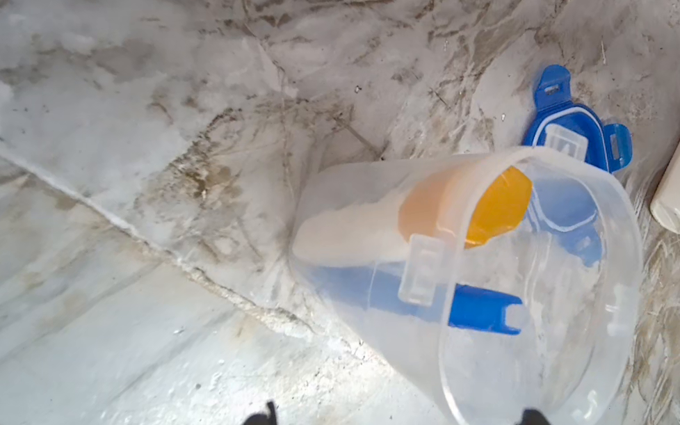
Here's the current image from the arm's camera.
I want to know how far the point at column 2, row 285 is from the camera. In centimetres, please.
=> 20.0 cm
How far into the scene is the point at column 97, row 382, counting from the camera (centimetres)?
=> 21.5 cm
Please report the distance between the lens and the point at column 286, row 368. In centimetres, please.
=> 24.6 cm
How far away from the viewer does the point at column 177, row 35 sit (centimetres)?
=> 21.3 cm
Any idea how far the point at column 177, row 35 is from the point at column 103, row 403 (centimetres)?
=> 14.9 cm
Tell me how far into the scene the point at column 103, row 403 sits, measured from the camera. In centimetres, please.
=> 21.7 cm
For the log: distance between the point at column 286, row 368 and the point at column 97, row 382 (centimetres)?
=> 8.0 cm
